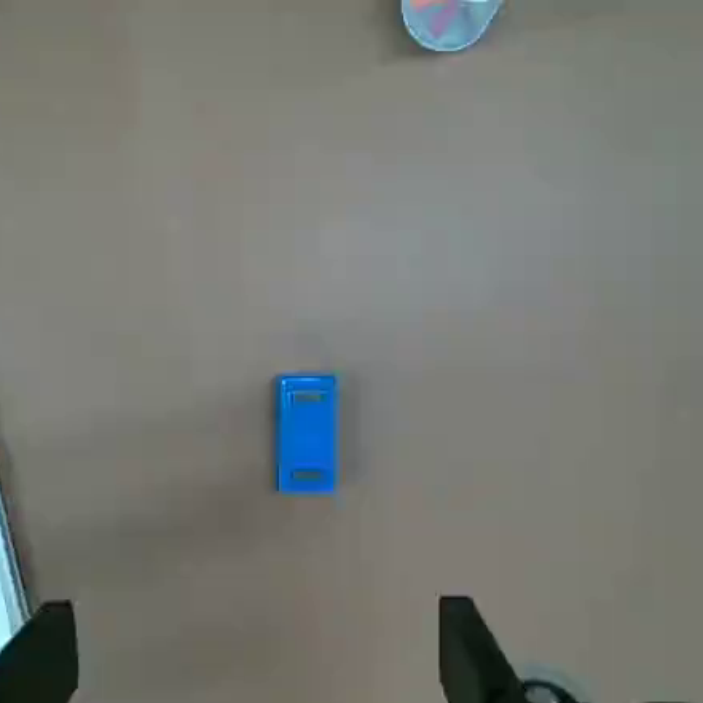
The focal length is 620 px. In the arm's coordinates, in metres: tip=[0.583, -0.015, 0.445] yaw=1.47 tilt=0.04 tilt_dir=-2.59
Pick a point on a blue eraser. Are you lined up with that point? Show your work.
Blue eraser: at (306, 397)
Where the gripper would land: (300, 409)
Offset right in the image ≈ 0.006 m
Offset up in the image ≈ 0.010 m
Image right, in the arm's axes = (cos(yaw), sin(yaw)) = (cos(1.47), sin(1.47)) = (0.101, 0.995)
Image up, in the arm's axes = (-sin(yaw), cos(yaw)) = (-0.995, 0.101)
Move = offset right · image right + offset up · image up = 0.006 · (0.101, 0.995) + 0.010 · (-0.995, 0.101) = (-0.009, 0.007) m
Goal = tip + move = (0.583, -0.015) + (-0.009, 0.007) = (0.574, -0.008) m
Length of the move = √((-0.009)² + 0.007²) = 0.011 m
Lined up (within 0.02 m)? 0.011 < 0.02, so yes
